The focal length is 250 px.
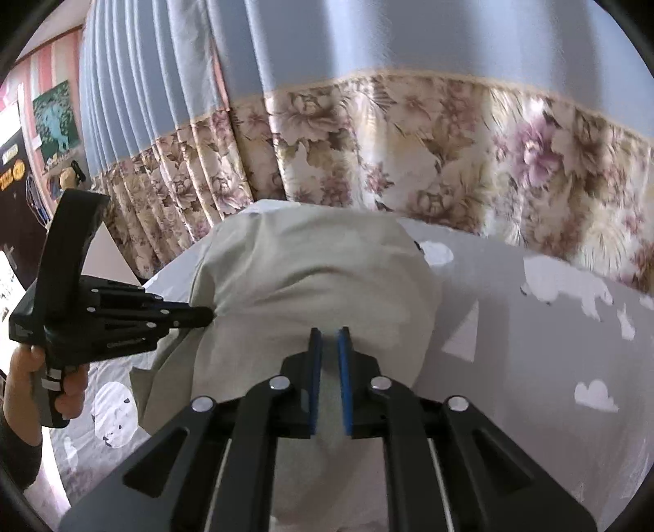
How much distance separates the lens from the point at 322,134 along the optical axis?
47.8 cm

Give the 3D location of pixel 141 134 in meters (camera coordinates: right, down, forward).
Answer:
(-0.793, -0.569, 0.732)

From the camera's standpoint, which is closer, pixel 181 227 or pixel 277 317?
pixel 277 317

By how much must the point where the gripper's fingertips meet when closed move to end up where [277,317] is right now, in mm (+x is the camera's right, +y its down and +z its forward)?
(-32, -6, 24)

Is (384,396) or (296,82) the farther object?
(296,82)

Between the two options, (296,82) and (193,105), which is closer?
(296,82)

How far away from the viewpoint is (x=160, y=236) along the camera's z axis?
1.200 m

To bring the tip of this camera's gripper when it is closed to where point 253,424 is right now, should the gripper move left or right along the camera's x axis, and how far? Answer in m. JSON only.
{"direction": "left", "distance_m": 0.022}

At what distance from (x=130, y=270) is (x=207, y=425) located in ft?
5.182

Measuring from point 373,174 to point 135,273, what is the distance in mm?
1539

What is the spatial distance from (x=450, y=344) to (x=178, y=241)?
131.7 cm

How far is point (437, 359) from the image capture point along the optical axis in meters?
0.210

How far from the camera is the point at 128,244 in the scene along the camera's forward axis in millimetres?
1176

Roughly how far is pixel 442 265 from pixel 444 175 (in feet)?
0.605

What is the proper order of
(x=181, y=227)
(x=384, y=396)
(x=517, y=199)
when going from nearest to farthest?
(x=384, y=396)
(x=517, y=199)
(x=181, y=227)

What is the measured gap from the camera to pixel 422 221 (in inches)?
15.57

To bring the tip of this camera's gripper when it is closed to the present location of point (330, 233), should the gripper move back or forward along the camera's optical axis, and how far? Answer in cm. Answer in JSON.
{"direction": "forward", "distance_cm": 4.7}

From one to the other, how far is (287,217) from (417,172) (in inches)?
10.88

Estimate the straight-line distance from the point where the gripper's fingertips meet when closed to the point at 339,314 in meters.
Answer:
0.018

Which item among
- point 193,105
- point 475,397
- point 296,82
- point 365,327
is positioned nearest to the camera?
point 365,327

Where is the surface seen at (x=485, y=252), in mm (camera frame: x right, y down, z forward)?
(228, -23, 311)

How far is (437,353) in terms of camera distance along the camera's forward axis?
0.705ft

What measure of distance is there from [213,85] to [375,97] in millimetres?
386

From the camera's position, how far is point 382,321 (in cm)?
14.1

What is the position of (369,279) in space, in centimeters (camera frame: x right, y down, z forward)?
(2.6, 0.7, 15.3)

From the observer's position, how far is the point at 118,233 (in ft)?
3.921

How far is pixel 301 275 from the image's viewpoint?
0.163m
